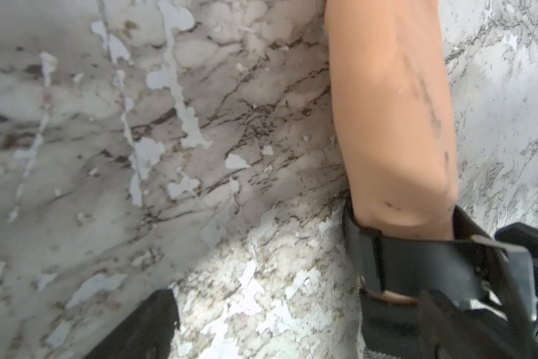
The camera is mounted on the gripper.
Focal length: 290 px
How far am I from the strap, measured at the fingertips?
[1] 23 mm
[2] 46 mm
2
